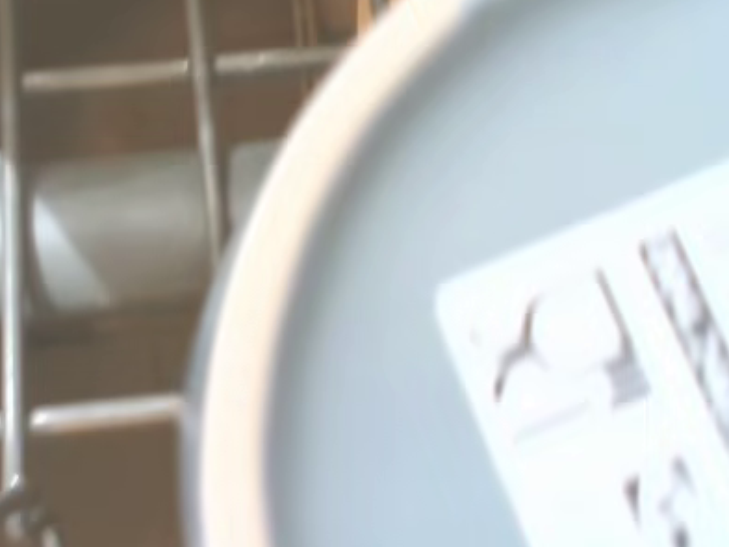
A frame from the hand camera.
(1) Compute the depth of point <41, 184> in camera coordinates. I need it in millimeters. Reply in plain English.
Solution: Seen from the camera, point <41, 184> lies at a depth of 183 millimeters.
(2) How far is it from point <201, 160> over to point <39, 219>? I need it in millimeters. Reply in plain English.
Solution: The 3D distance between point <201, 160> and point <39, 219> comes to 28 millimeters.
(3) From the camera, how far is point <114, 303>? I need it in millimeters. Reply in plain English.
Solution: The distance from the camera to point <114, 303> is 185 millimeters.
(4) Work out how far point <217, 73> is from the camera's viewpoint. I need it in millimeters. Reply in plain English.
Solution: The image puts point <217, 73> at a depth of 188 millimeters.
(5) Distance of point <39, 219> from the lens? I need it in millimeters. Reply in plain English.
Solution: The depth at point <39, 219> is 180 millimeters.
